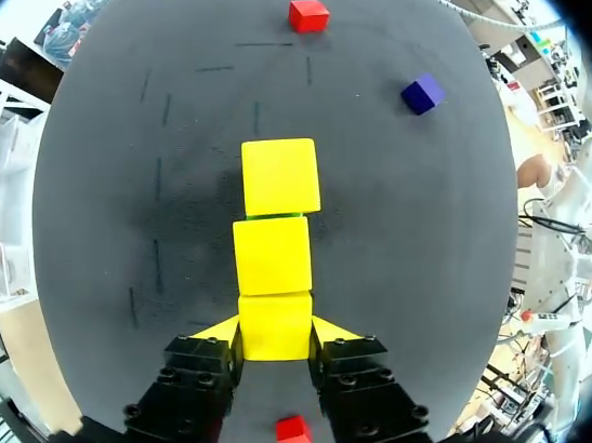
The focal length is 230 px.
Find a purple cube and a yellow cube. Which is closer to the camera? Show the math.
Purple cube: at (422, 95), depth ≈ 15.3 cm
Yellow cube: at (280, 169), depth ≈ 8.9 cm
Comparison: 8.9 < 15.3
Closer to the camera: yellow cube
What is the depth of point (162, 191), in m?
0.174
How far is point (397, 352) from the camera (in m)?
0.189
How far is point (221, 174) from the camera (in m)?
0.175
